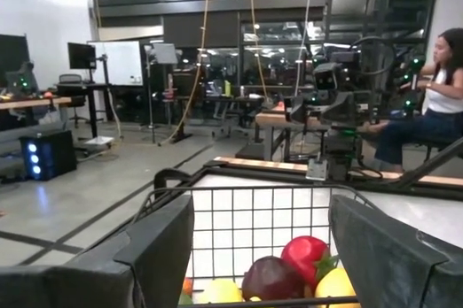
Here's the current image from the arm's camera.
The gripper is lined up with the red toy pepper at pixel (306, 254) once it moves 8 cm to the right and 18 cm down.
In camera coordinates, the red toy pepper at pixel (306, 254) has a depth of 36 cm.
